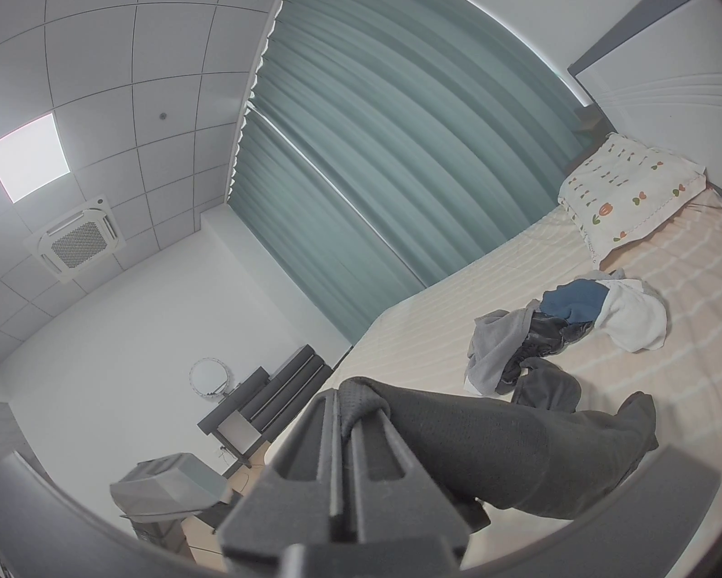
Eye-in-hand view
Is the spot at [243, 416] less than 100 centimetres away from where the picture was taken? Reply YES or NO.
NO
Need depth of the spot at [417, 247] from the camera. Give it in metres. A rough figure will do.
1.91 metres
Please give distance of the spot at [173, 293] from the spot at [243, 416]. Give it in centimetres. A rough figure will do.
187 centimetres
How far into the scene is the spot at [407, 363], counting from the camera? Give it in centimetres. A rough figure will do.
103 centimetres
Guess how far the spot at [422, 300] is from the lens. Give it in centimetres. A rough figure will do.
157 centimetres
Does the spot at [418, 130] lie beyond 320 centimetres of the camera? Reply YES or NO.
NO
